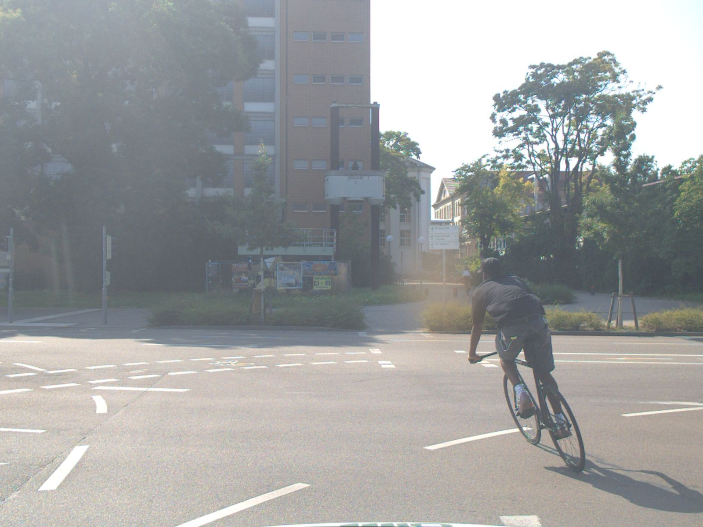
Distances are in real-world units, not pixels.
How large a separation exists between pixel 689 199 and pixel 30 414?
28092mm

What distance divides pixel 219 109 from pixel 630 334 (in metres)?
28.8

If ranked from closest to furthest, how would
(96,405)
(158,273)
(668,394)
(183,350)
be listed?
1. (96,405)
2. (668,394)
3. (183,350)
4. (158,273)

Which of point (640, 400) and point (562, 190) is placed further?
point (562, 190)

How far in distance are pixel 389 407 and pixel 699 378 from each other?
5.92 metres

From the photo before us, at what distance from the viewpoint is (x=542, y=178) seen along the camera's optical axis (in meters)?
56.0

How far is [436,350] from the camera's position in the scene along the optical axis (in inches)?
656

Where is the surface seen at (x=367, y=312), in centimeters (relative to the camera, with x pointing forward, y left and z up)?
(2908, -66, -190)

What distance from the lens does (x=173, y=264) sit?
150 feet

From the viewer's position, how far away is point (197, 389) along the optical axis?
10.1 m

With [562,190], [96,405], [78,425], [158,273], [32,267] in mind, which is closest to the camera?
[78,425]

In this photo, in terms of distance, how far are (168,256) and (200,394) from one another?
33.4m

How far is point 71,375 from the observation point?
1212cm

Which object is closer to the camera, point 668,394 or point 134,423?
point 134,423

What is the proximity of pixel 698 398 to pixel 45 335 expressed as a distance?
18.7 metres

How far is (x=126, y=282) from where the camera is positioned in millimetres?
49075

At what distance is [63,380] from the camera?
36.7 ft

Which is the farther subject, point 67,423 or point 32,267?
point 32,267

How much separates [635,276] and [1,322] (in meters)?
31.9

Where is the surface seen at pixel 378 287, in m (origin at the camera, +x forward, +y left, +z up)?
(41.72, -1.56, -1.36)

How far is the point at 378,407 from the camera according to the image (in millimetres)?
8601

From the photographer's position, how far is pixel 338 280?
35.9 meters

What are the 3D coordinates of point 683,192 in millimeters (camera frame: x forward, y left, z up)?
(30391, -14311, 2940)
